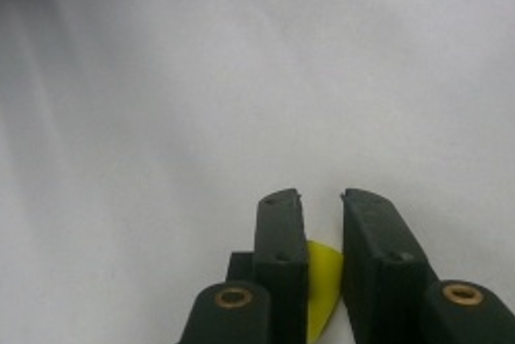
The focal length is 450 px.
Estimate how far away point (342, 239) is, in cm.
10.5
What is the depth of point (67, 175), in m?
0.15
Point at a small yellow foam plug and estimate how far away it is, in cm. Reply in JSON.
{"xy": [323, 258], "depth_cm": 9.9}
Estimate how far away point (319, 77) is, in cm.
12.8
